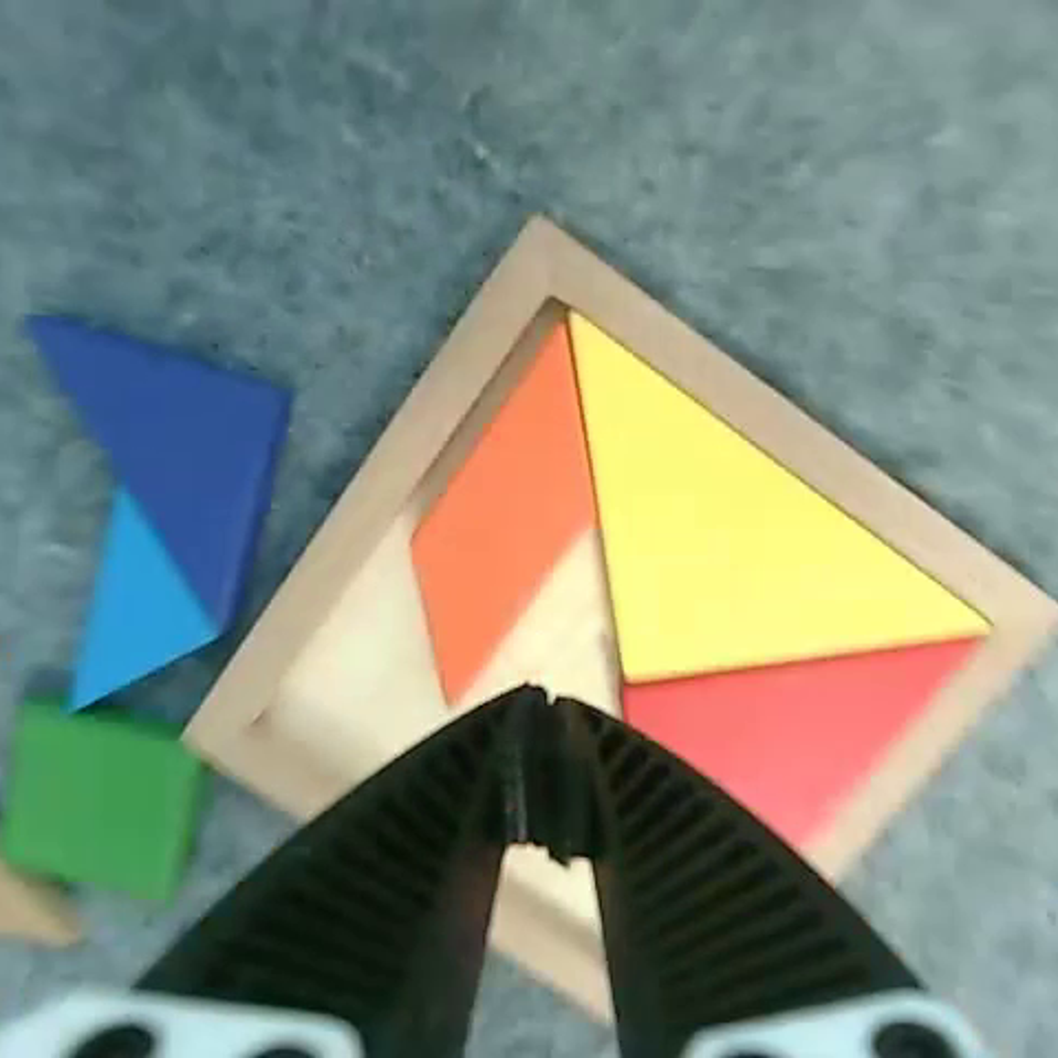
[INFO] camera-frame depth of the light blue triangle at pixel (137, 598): 189 mm
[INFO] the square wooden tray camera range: 182 mm
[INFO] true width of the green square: 38 mm
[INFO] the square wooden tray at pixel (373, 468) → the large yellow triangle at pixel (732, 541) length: 67 mm
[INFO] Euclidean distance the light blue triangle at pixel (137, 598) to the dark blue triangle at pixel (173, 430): 33 mm
